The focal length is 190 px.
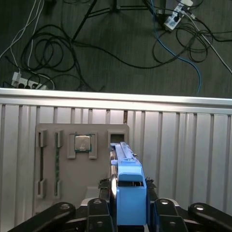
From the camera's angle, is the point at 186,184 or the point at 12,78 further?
the point at 12,78

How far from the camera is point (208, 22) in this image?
1.29 meters

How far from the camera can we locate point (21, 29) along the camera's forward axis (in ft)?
4.18

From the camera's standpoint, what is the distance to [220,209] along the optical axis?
1.439ft

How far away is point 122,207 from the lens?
12.9cm

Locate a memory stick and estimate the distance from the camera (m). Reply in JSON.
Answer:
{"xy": [56, 160], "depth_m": 0.404}

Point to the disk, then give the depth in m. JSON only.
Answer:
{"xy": [130, 191], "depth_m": 0.131}

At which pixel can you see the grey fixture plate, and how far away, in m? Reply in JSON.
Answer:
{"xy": [48, 193], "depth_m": 0.417}

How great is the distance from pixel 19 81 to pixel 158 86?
924 millimetres

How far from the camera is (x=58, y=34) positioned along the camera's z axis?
1.27 metres

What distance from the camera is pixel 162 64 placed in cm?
127.8

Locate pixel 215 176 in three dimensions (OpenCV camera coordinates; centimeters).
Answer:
(22.8, 13.8, 43.9)

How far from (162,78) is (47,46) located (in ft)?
2.63

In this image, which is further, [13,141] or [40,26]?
[40,26]

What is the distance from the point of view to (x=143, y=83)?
1274 mm

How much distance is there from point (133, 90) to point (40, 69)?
0.64 meters

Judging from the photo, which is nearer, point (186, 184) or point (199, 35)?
point (186, 184)

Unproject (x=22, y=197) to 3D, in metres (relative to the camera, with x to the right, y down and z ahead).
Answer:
(-0.215, 0.186, 0.426)

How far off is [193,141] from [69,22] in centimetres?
117.9

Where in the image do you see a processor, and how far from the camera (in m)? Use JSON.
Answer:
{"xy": [82, 143], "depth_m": 0.412}

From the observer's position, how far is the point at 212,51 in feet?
4.22
